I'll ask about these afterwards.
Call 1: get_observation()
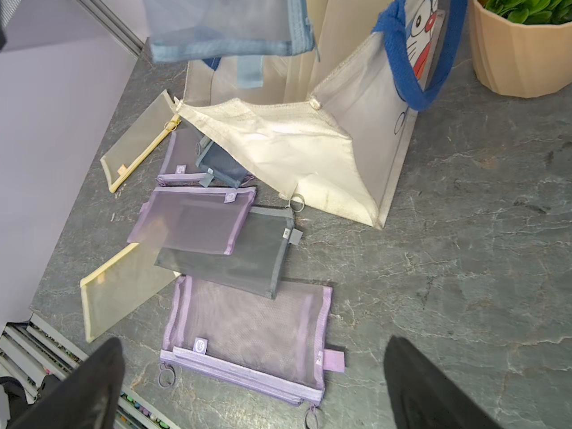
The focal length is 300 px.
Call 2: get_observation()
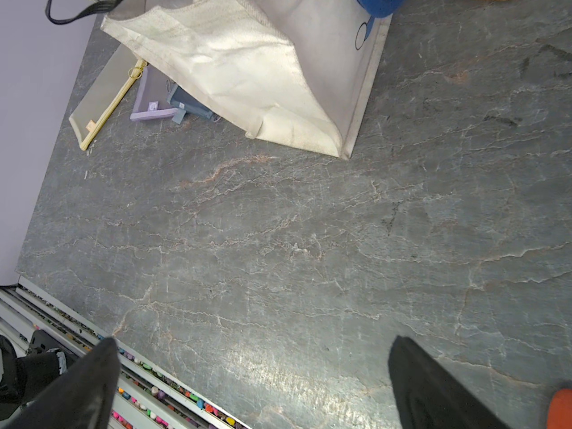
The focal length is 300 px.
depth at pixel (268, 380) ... 35.9 cm
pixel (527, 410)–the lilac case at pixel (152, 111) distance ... 57.6 cm
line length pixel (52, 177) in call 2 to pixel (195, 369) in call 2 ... 53.7 cm
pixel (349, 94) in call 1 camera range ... 23.2 cm
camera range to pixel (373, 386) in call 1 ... 35.2 cm
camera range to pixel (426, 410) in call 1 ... 8.3 cm
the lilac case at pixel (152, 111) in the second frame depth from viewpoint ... 49.9 cm
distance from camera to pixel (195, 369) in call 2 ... 39.8 cm
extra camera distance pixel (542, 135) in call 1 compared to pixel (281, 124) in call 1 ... 10.2 cm
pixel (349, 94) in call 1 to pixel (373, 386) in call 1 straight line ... 28.7 cm
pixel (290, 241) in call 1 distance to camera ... 42.2 cm
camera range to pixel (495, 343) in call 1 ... 32.7 cm
